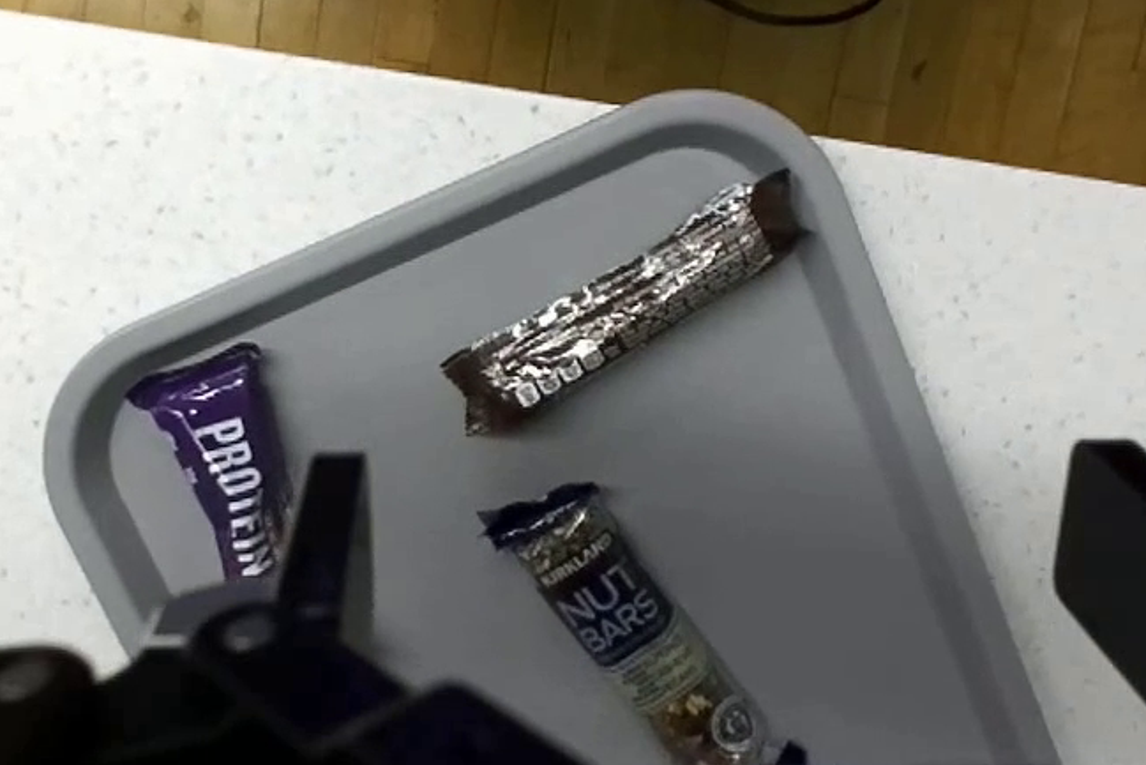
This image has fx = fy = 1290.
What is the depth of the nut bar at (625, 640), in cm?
47.9
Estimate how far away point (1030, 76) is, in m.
1.298
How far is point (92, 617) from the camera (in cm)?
49.6
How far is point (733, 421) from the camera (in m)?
0.479
